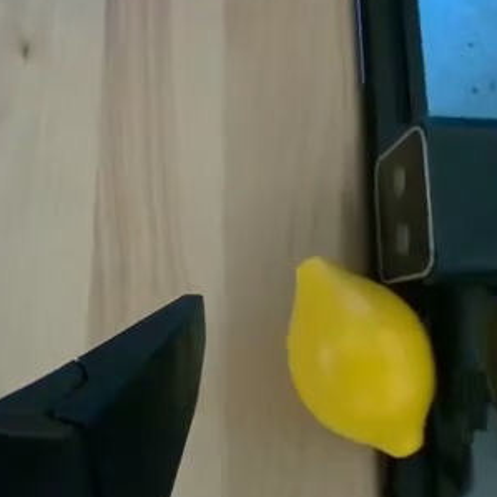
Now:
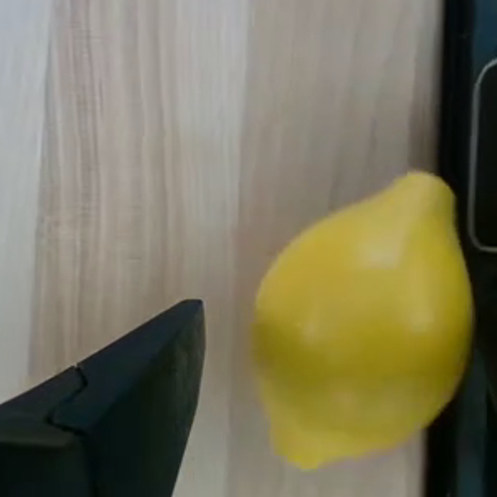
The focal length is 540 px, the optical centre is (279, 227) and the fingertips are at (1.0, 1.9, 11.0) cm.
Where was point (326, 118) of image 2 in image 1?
[279, 212]
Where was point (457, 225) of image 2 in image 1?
[369, 271]
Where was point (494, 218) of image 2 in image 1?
[389, 260]
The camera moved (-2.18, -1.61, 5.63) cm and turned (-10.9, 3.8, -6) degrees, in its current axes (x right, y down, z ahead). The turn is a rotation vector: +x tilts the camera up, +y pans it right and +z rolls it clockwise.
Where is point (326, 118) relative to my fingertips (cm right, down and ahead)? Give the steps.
In image 1: (279, 212)
Lens distortion: small
With the camera's turn undone = (279, 212) rotated by (10.9, -3.8, 6) degrees = (250, 106)
Parallax in x = 250 − 326 = -76 px
Pixels from centre = 250 − 279 = -29 px
Depth = (focal length × move right − pixels from centre × move ahead) ÷ parallax = (540 × (-2.18) − (-29) × 5.63) ÷ (-76) = (-1177.2 − (-163.27)) ÷ (-76) = -1013.93 ÷ (-76) = 13.3 cm
Right of the camera = (x − centre x) × depth ÷ focal length = (326 − 279) × 13.3 ÷ 540 = 1.2 cm
Down from the camera = (y − centre y) × depth ÷ focal length = (118 − 227) × 13.3 ÷ 540 = -2.7 cm
From the fingertips = (right, down, depth) − fingertips = (1.2, -2.7, 13.3) − (1.0, 1.9, 11.0) = (0.2, -4.6, 2.3) cm
Would closing now pinch that exact spot? no
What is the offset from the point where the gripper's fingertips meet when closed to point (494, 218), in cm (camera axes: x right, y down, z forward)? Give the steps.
In image 1: (389, 260)
Lens distortion: small
With the camera's turn undone = (389, 260) rotated by (10.9, -3.8, 6) degrees = (354, 167)
Parallax in x = 354 − 494 = -140 px
Pixels from centre = 354 − 279 = 75 px
Depth = (focal length × move right − pixels from centre × move ahead) ÷ parallax = (540 × (-2.18) − 75 × 5.63) ÷ (-140) = (-1177.2 − 422.25) ÷ (-140) = -1599.45 ÷ (-140) = 11.4 cm
Right of the camera = (x − centre x) × depth ÷ focal length = (494 − 279) × 11.4 ÷ 540 = 4.5 cm
Down from the camera = (y − centre y) × depth ÷ focal length = (218 − 227) × 11.4 ÷ 540 = -0.2 cm
From the fingertips = (right, down, depth) − fingertips = (4.5, -0.2, 11.4) − (1.0, 1.9, 11.0) = (3.5, -2.1, 0.4) cm
Would closing now pinch that exact spot? no
